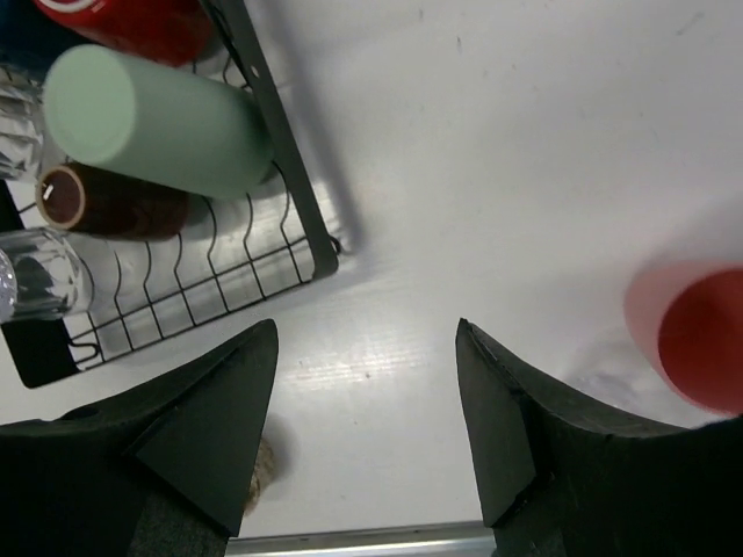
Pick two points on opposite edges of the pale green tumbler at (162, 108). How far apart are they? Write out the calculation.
Actual size ≈ 6.6 cm
Opposite edges: (141, 179), (174, 69)
Size in pixels = sqrt((174 - 141)^2 + (179 - 69)^2) = 115 px
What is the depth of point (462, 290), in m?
0.356
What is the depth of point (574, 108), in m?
0.322
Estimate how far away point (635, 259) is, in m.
0.324
